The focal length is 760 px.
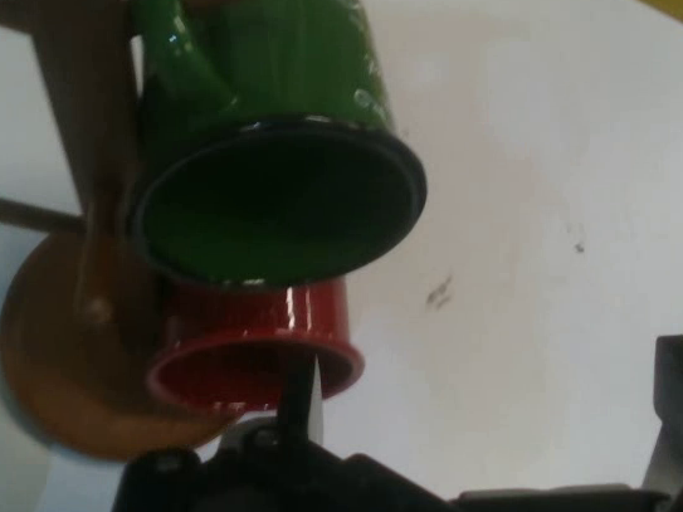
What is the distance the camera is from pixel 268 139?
0.20 meters

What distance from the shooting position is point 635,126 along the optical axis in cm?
55.8

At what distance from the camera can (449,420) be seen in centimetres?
44.6

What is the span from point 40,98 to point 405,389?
0.960ft

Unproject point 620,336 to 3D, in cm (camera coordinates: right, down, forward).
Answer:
(17.7, 5.1, 48.5)

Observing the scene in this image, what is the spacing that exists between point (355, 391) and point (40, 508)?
0.577 feet

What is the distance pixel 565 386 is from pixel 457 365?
0.07 metres

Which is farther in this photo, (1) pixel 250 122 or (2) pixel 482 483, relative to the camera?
(2) pixel 482 483

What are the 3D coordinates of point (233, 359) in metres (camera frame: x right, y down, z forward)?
(-0.056, 0.053, 0.395)

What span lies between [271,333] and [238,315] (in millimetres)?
16

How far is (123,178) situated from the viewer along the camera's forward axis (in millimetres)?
247

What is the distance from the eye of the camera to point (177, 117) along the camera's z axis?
0.665ft

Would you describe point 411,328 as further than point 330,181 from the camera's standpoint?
Yes

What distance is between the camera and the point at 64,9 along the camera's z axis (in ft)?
0.58

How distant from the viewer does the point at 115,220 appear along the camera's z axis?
24.2 cm

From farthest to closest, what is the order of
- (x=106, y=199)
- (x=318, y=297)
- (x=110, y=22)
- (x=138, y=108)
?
1. (x=318, y=297)
2. (x=106, y=199)
3. (x=138, y=108)
4. (x=110, y=22)

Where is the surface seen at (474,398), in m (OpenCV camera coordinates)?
(0.079, 0.085, 0.454)

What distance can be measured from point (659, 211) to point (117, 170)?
0.41 m

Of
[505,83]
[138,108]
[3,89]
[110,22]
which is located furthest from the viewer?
[505,83]

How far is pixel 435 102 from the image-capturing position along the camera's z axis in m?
0.54

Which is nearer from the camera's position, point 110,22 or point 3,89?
point 110,22

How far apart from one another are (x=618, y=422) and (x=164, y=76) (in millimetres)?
372

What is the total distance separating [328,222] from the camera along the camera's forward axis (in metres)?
0.27
